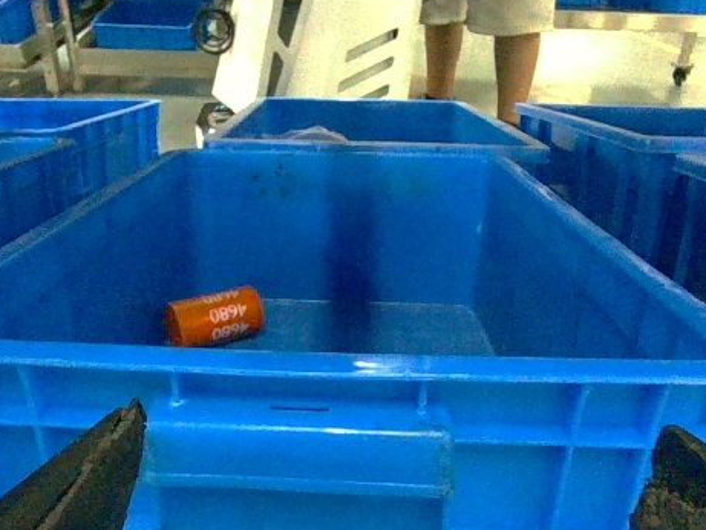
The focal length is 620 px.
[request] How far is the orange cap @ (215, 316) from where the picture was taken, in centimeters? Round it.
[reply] Its depth is about 53 cm.
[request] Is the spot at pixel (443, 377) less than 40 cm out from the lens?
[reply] yes
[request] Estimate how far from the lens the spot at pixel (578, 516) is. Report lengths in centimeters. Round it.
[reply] Somewhere near 23 cm.
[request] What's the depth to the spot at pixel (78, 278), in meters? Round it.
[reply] It's roughly 0.37 m from the lens.
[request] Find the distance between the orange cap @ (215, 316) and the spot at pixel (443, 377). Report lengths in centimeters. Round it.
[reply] Straight line: 36 cm.
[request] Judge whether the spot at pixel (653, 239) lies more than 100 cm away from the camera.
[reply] no
